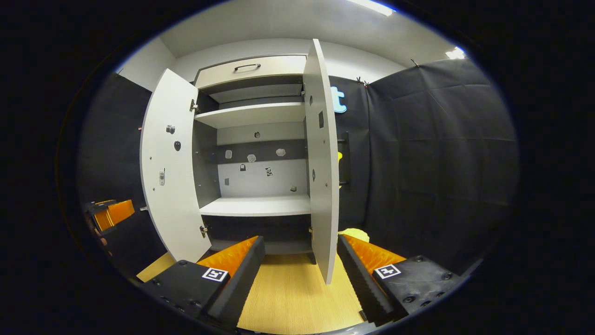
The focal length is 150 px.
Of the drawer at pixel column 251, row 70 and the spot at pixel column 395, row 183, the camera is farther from the spot at pixel column 395, row 183.
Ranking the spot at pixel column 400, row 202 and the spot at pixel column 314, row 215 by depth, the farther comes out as the spot at pixel column 400, row 202.
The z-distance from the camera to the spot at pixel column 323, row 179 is 32.8 cm.
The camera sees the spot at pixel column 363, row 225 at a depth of 109.1 cm.
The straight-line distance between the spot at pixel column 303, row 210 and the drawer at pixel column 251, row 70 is 68.9 cm.
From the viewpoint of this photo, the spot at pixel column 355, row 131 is 101.6 cm away.
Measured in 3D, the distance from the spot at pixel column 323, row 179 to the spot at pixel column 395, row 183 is 82.0 cm.
